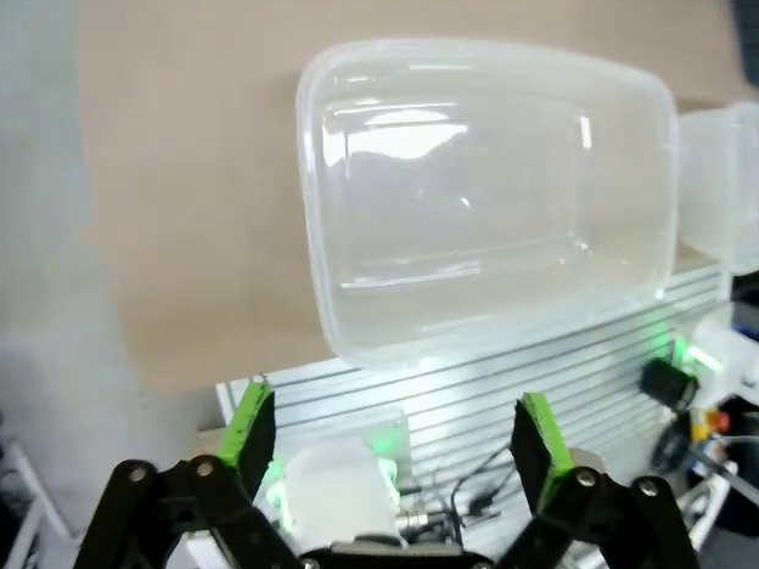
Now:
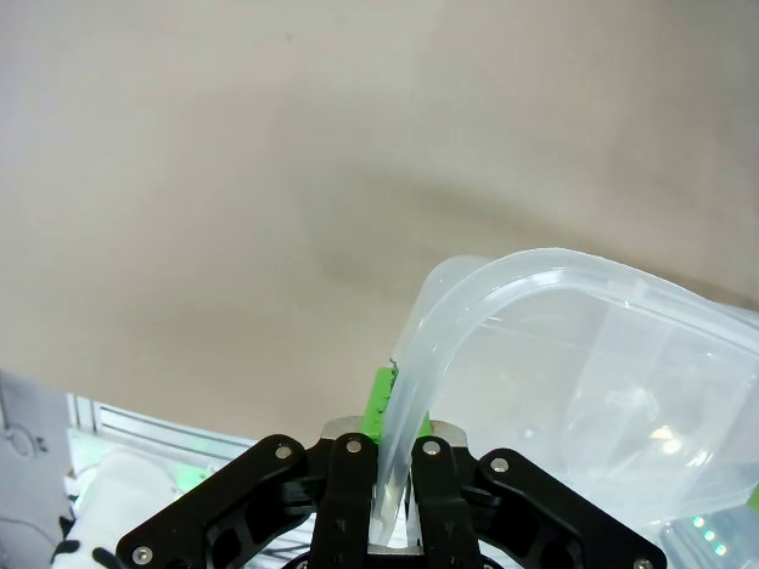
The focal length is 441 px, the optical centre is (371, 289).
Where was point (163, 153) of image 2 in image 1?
[380, 71]
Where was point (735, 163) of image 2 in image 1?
[705, 18]
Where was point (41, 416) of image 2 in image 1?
hidden
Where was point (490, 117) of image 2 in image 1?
[586, 13]
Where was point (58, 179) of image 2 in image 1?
[260, 121]
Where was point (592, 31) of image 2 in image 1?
out of view
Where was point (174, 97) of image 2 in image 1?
[376, 22]
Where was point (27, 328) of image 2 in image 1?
[237, 312]
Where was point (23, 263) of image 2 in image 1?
[222, 232]
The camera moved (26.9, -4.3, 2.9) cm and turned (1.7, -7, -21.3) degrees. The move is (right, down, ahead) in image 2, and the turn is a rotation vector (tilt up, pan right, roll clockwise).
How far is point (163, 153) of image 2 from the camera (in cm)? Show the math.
Same point in image 1: (380, 71)
Lens distortion: too large to triangulate
Estimated depth ≈ 30.1 cm
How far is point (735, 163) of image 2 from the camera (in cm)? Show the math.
Same point in image 1: (705, 18)
Lens distortion: too large to triangulate
Estimated depth ≈ 31.8 cm
